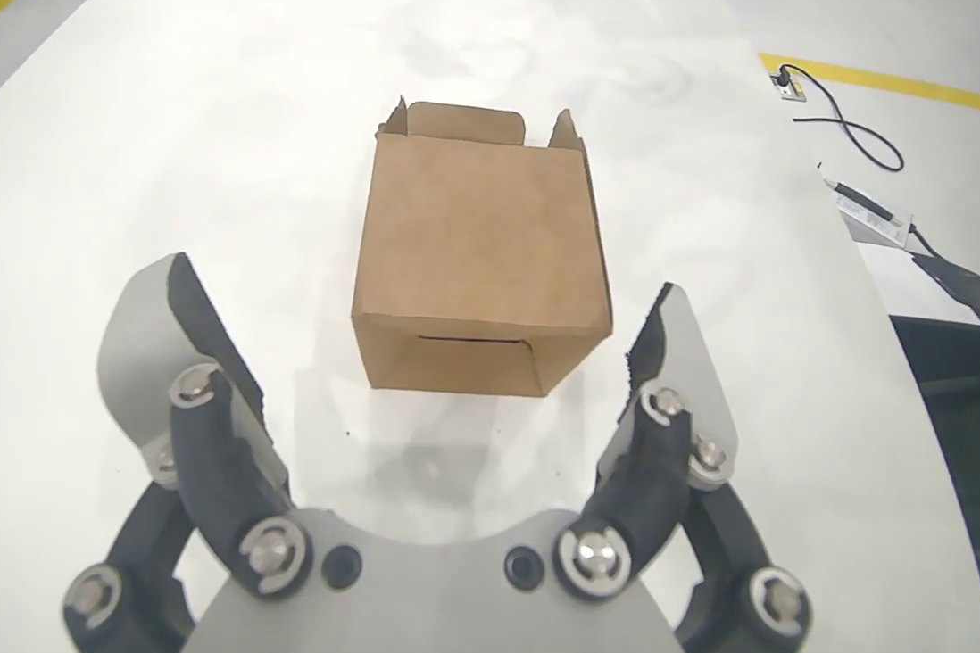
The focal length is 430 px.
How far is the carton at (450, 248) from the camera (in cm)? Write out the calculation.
True span ≈ 7.9 cm
Edges: (362, 243), (603, 257)
Apparent span = √((603 − 362)² + (257 − 243)²) = 241 px
Distance = focal length × true span ÷ apparent span = 430 × 7.9 ÷ 241 = 14.1 cm
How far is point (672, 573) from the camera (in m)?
0.160
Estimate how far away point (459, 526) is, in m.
0.165
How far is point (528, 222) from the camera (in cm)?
14.4
